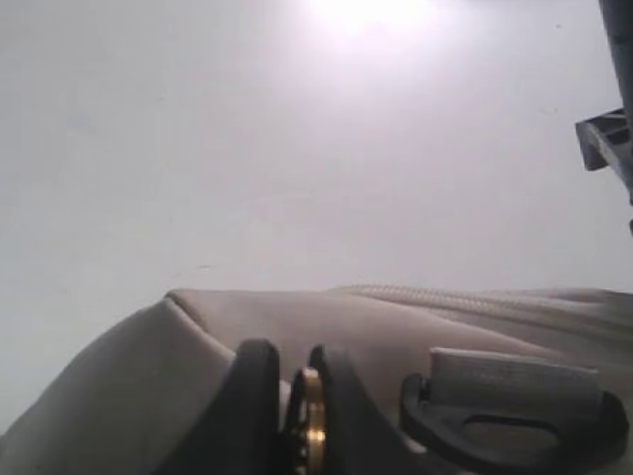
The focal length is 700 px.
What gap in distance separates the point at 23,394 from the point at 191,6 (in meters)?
0.31

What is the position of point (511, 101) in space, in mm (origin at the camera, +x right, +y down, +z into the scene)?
(141, -99, 513)

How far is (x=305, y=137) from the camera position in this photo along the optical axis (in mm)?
461

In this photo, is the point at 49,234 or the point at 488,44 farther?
the point at 488,44

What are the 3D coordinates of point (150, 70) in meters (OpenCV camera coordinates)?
(-0.113, -0.114, 0.473)

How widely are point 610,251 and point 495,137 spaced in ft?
0.35

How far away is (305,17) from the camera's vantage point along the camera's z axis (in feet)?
1.75

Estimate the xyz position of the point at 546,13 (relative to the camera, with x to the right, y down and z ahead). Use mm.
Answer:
(190, -185, 585)

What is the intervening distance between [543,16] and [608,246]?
0.755 ft

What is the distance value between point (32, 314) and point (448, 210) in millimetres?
251

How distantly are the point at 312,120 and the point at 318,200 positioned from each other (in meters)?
0.07

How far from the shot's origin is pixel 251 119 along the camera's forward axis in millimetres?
462

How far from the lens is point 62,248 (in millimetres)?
383

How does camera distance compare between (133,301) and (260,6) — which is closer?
(133,301)

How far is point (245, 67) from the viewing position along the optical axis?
490 mm

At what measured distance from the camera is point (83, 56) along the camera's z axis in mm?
469

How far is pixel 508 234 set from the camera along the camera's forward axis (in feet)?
1.45

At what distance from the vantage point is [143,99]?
0.46 m

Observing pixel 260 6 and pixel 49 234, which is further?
pixel 260 6

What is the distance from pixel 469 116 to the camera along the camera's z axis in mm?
499

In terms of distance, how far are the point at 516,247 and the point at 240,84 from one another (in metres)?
0.21
